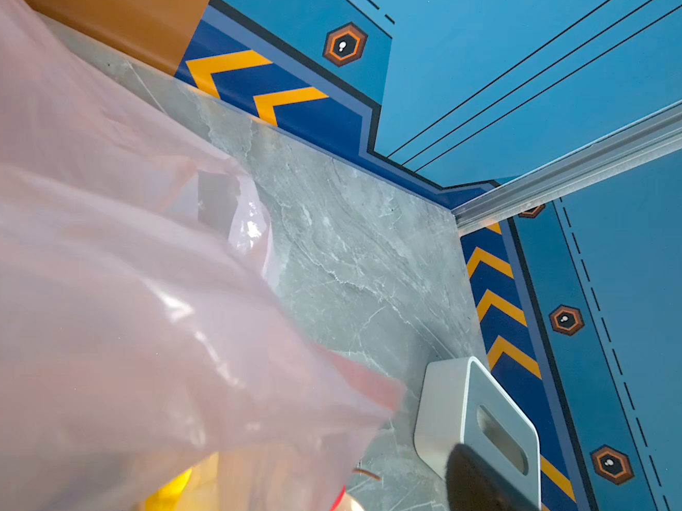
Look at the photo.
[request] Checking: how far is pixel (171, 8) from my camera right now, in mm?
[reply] 304
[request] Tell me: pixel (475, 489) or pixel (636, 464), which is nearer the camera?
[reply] pixel (475, 489)
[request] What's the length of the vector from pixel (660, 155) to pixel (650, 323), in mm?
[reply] 229
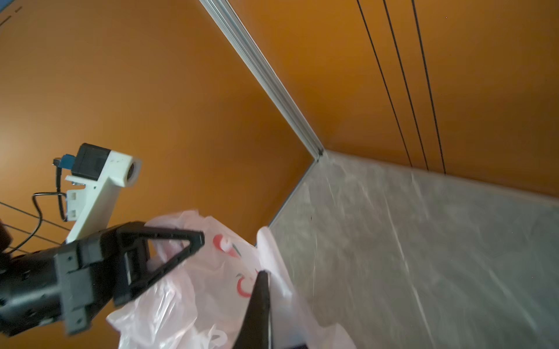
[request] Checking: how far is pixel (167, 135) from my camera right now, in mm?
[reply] 530
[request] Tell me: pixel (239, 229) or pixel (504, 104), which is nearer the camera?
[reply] pixel (504, 104)
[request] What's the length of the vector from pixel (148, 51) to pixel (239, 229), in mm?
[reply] 553
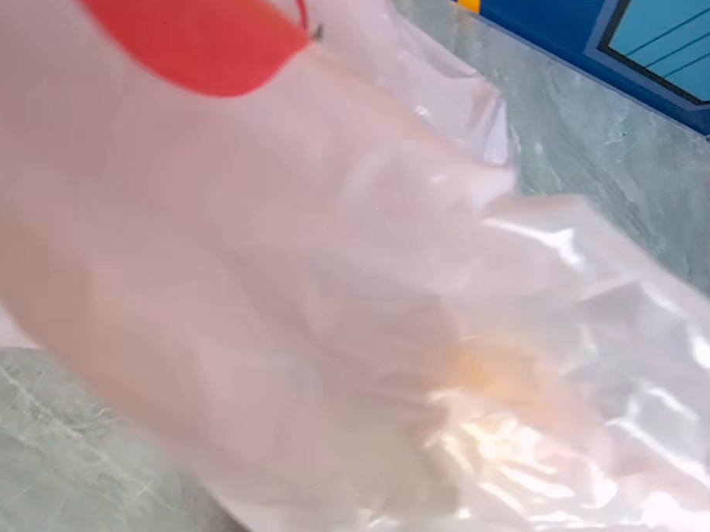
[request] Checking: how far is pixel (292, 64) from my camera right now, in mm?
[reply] 95
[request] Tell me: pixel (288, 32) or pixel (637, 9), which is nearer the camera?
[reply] pixel (288, 32)
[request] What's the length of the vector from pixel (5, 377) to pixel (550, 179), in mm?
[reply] 485
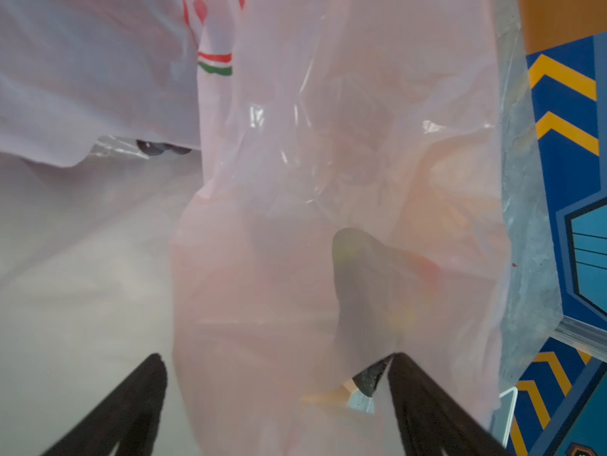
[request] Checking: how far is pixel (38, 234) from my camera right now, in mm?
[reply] 163
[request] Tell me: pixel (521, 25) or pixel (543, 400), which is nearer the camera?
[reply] pixel (521, 25)
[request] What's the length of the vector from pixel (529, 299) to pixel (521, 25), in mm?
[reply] 442
